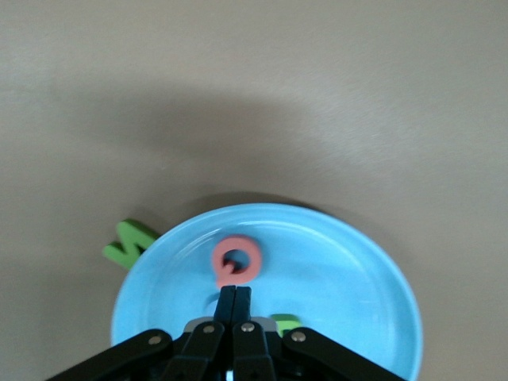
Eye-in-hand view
* **L/R of the green letter located at column 286, row 322 w.r.t. gripper:** right
* **fingertips to the red round D-like letter located at column 235, row 259 along approach axis:** 4.2 centimetres
* **EE-frame vertical error the red round D-like letter located at column 235, row 259:** 1.0 centimetres up
* **Vertical direction from the tool axis to the green letter located at column 286, row 322 in wrist view:** down
* **forward TCP travel left to the green letter located at column 286, row 322:** 4.0 centimetres
